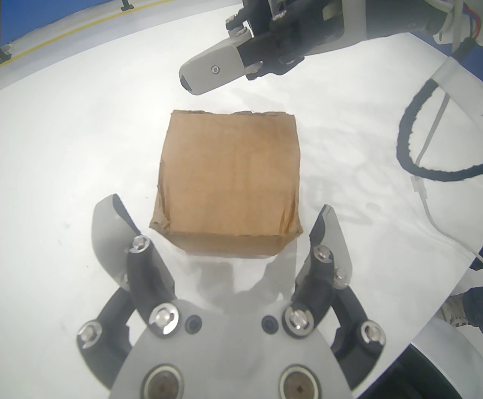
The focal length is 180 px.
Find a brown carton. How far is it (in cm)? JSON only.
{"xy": [227, 195], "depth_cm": 9.6}
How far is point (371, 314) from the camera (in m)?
0.139
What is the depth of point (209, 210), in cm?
9.4
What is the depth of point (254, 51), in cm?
10.0
